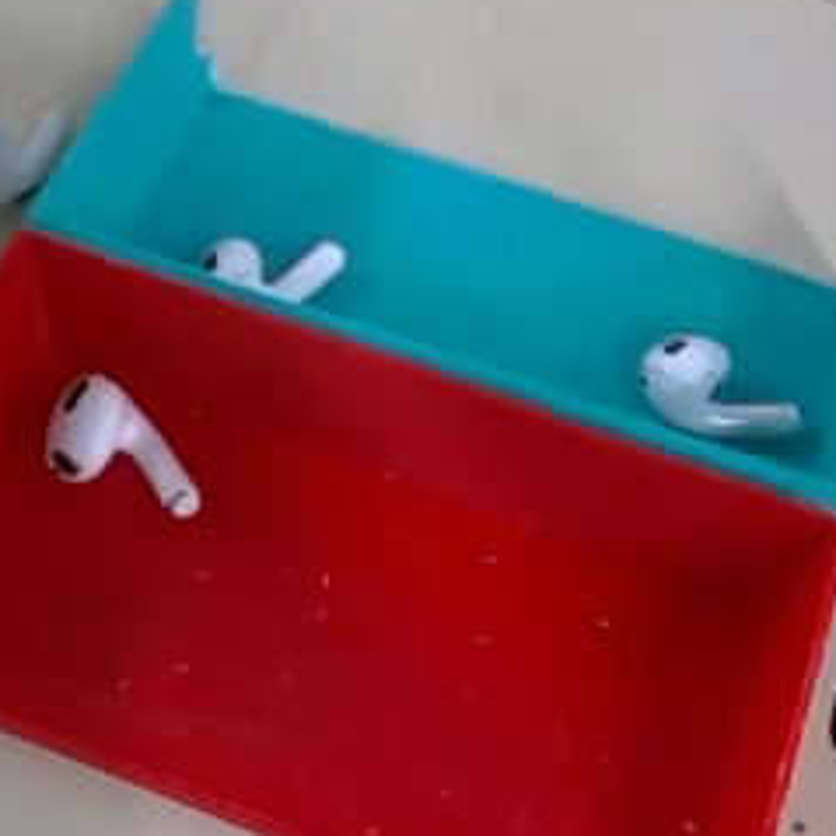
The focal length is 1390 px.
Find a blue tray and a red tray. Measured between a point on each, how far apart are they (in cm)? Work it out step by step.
Blue tray: pixel (522, 257), depth ≈ 29.8 cm
Red tray: pixel (365, 627), depth ≈ 25.8 cm
Difference across the image ≈ 8.8 cm
Depth difference = 29.8 - 25.8 = 4.0 cm
Distance = √(difference across the image² + depth difference²) = √(8.8² + 4.0²) = 9.7 cm
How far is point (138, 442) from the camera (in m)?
0.26
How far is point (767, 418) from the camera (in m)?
0.28
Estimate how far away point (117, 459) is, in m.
0.27
